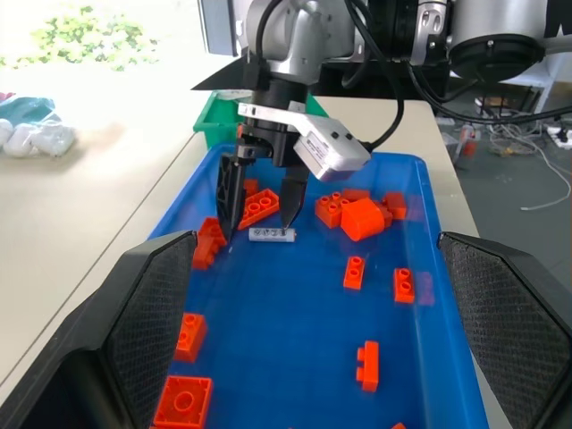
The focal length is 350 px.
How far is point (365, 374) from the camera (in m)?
0.235
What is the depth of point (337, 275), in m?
0.318
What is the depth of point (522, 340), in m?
0.067
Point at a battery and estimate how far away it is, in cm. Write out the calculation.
Position in the image: (256, 234)
Opposite edges: (248, 235), (295, 235)
Apparent size = 295 - 248 = 47 px
Real size ≈ 4.6 cm
Depth = focal length * real size / apparent size = 350 * 4.6 / 47 = 34.3 cm
